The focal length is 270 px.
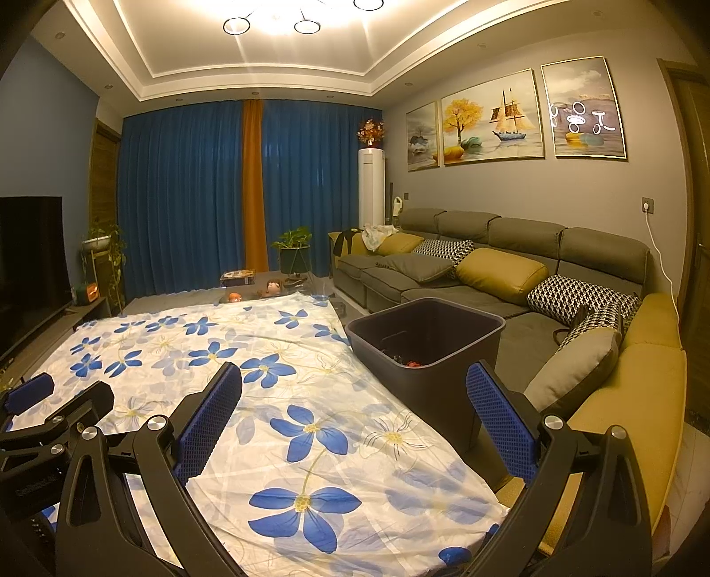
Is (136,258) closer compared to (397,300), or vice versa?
(397,300)

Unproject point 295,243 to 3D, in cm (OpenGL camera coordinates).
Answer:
(-34.8, 27.9, -161.5)

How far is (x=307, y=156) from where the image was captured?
3.231 meters

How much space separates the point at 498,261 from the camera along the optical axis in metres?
1.653

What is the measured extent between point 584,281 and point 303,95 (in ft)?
11.605

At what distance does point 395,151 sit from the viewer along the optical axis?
10.979ft

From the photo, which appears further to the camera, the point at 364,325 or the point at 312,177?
the point at 312,177

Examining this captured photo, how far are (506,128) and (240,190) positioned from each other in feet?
9.711

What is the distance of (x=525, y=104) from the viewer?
1.478 metres

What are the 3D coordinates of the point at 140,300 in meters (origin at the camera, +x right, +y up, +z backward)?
(-2.666, -0.132, -2.683)

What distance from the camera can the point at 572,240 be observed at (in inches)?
51.13

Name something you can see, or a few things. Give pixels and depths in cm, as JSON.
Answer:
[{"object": "long grey sofa", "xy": [526, 235], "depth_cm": 163.0}, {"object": "dark grey plastic bin", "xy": [426, 355], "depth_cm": 61.9}]

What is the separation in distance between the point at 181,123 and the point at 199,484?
12.443ft

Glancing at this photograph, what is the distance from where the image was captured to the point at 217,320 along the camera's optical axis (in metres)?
0.631

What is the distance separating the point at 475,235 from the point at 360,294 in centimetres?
113.4

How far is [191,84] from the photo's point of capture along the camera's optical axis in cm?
205.6

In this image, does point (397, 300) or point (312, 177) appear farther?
point (312, 177)

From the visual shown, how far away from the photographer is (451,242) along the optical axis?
7.278ft
